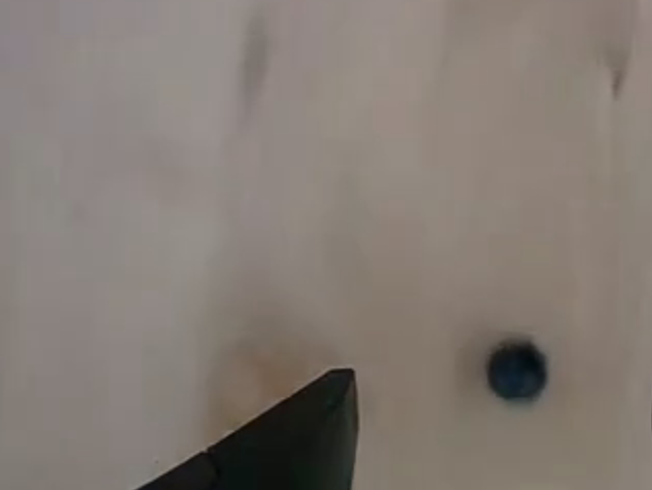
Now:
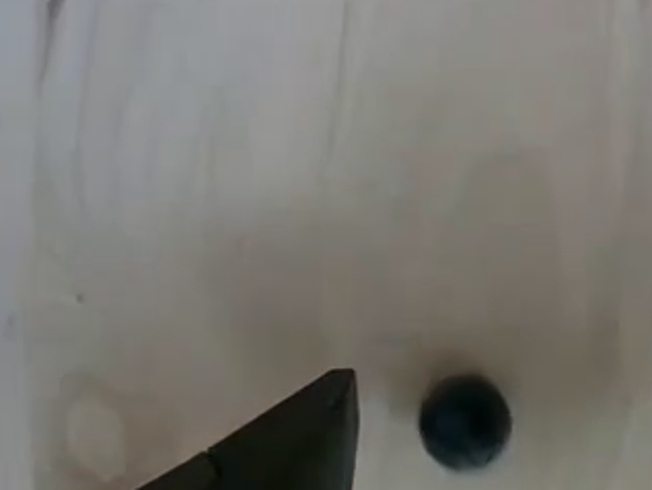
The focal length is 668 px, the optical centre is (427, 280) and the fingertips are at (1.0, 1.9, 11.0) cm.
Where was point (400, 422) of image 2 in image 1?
[469, 366]
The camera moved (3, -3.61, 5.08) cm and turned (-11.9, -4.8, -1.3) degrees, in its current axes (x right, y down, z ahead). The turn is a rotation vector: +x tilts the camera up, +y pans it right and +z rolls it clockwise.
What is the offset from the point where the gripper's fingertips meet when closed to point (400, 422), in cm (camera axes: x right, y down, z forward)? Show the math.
Same point in image 1: (469, 366)
Lens distortion: small
Corrected for the turn = (469, 366) rotated by (11.9, 4.8, 1.3) degrees = (525, 228)
Shift in y = 228 - 422 = -194 px
Pixels from centre = 228 - 280 = -52 px
Depth = (focal length × move down - pixels from centre × move ahead) / shift = (668 × (-3.61) - (-52) × 5.08) / (-194) = (-2411.48 - (-264.16)) / (-194) = -2147.32 / (-194) = 11.1 cm
Right of the camera = (x - centre x) × depth / focal length = (400 - 427) × 11.1 / 668 = -0.4 cm
Down from the camera = (y - centre y) × depth / focal length = (422 - 280) × 11.1 / 668 = 2.4 cm
Offset = (right, down, depth) - fingertips = (-0.4, 2.4, 11.1) - (1.0, 1.9, 11.0) = (-1.4, 0.5, 0.1) cm
Would the fingertips close on that exact spot? yes
